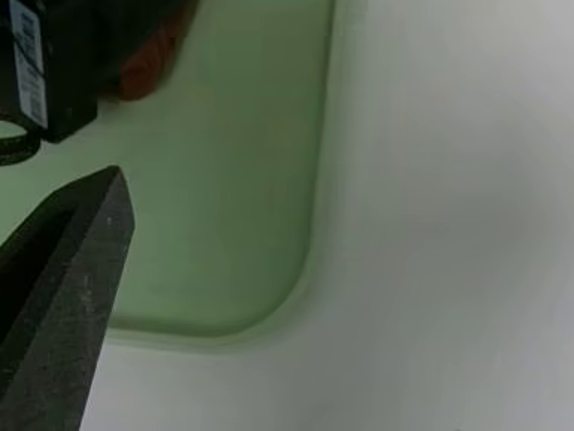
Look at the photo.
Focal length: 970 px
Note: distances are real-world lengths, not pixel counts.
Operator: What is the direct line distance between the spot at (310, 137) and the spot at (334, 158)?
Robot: ~0.011 meters
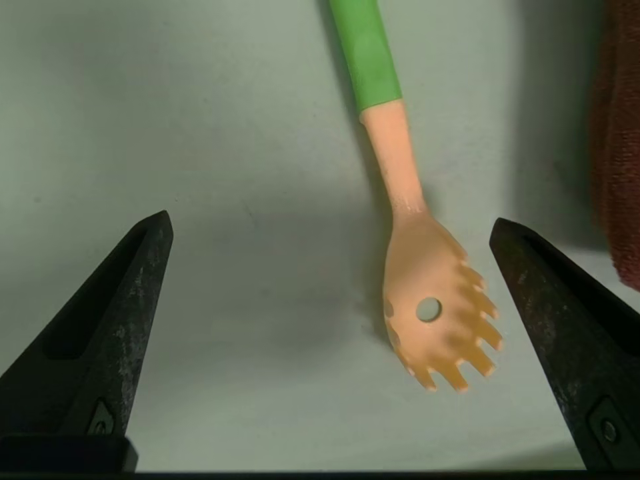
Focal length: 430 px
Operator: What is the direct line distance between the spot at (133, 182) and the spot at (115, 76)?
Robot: ~0.038 meters
